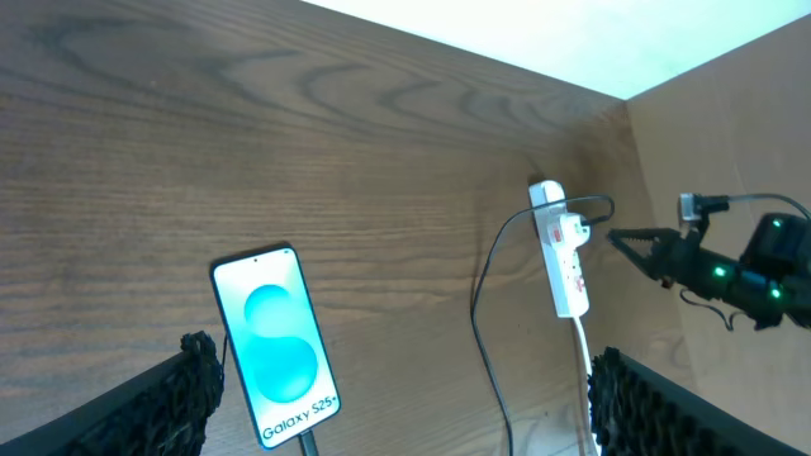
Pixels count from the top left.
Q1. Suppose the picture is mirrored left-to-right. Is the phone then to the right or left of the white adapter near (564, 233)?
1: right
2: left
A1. 1

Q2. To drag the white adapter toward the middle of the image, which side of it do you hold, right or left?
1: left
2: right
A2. 1

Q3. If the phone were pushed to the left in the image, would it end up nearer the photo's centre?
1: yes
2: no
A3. 2

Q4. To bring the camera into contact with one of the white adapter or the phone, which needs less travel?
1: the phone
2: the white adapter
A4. 1

